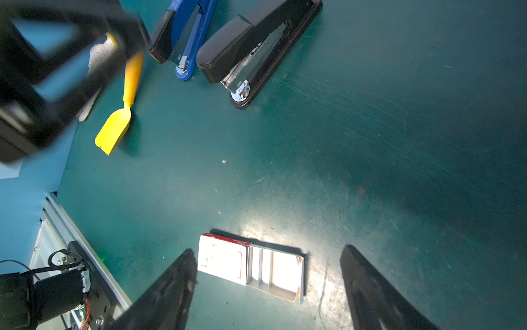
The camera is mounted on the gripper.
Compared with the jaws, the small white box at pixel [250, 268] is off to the left.
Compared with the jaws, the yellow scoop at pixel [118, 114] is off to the left.
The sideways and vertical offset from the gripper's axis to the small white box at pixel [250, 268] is 1.5 centimetres left and 11.5 centimetres down.
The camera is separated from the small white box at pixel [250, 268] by 20.7 centimetres.
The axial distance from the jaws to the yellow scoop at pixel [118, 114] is 29.8 centimetres.
